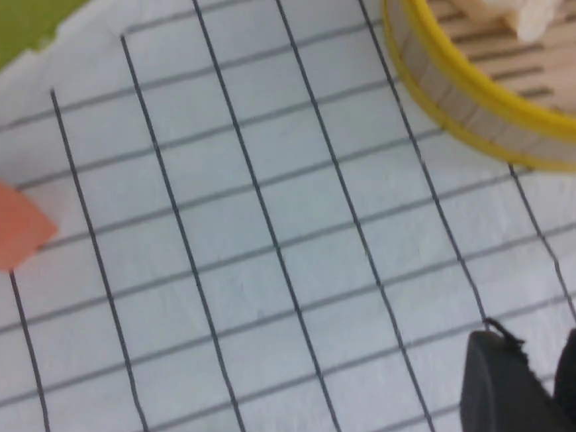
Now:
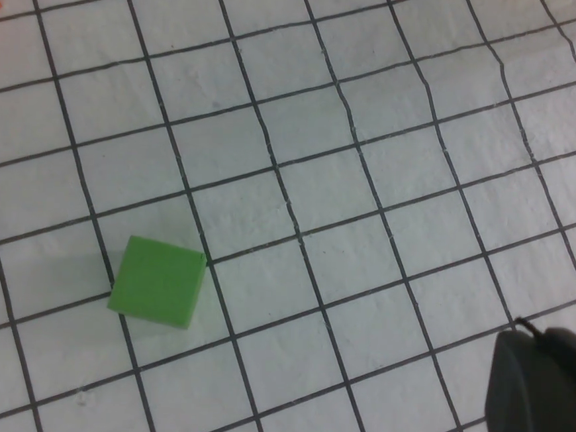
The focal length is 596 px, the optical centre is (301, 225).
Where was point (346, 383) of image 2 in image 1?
out of view
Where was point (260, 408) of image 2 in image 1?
out of view
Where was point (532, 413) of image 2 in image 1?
on the gripper
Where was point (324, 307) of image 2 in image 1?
out of view
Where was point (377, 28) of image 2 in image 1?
[423, 227]
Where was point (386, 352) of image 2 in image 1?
out of view
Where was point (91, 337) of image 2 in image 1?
out of view
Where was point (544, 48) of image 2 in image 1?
out of view
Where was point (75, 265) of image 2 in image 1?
out of view
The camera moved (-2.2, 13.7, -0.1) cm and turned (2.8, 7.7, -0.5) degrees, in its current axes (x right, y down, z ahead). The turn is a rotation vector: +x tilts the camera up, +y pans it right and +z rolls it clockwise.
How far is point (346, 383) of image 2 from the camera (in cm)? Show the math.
Match in image 1: out of view, so can't triangulate
Estimated depth ≈ 30.3 cm
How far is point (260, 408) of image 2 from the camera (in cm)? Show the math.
Match in image 1: out of view, so can't triangulate
Estimated depth ≈ 29.3 cm
